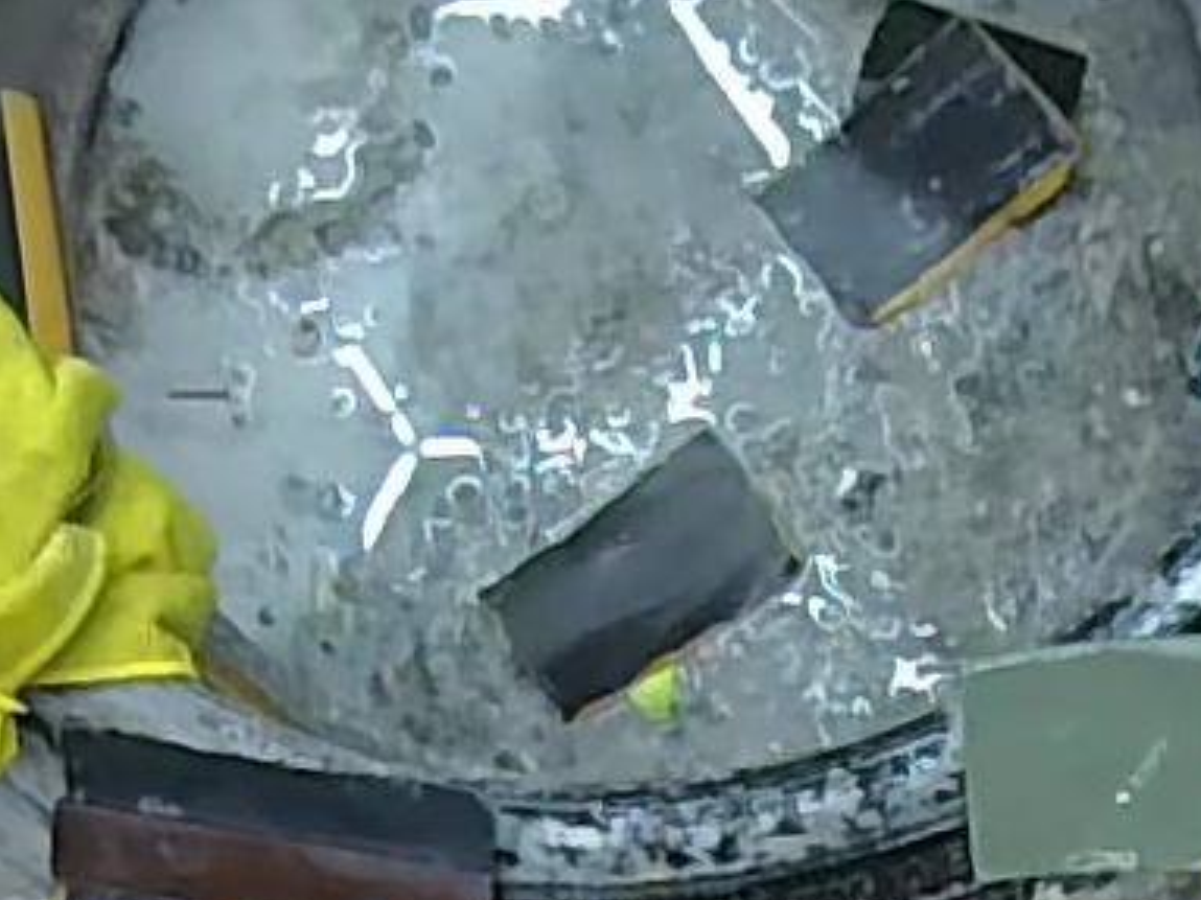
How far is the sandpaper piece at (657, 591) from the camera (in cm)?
71.2
